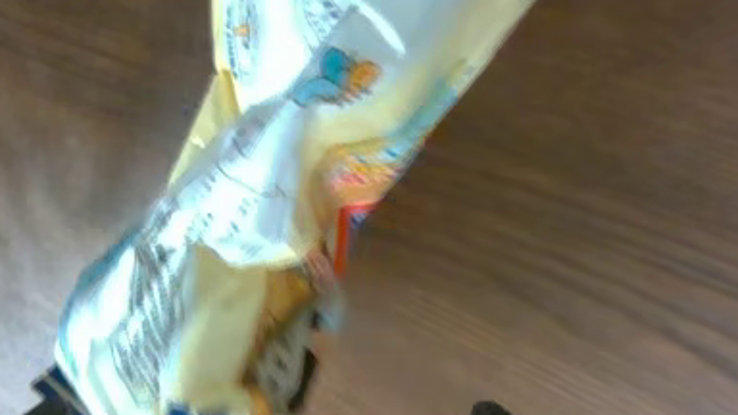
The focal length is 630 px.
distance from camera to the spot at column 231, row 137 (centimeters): 12.4
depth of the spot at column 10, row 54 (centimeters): 25.3
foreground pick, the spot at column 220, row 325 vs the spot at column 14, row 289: spot at column 220, row 325
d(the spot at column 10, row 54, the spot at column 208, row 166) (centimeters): 18.8
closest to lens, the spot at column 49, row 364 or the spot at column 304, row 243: spot at column 304, row 243
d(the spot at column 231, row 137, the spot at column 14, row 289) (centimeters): 21.9
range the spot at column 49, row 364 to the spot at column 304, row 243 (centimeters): 21.2
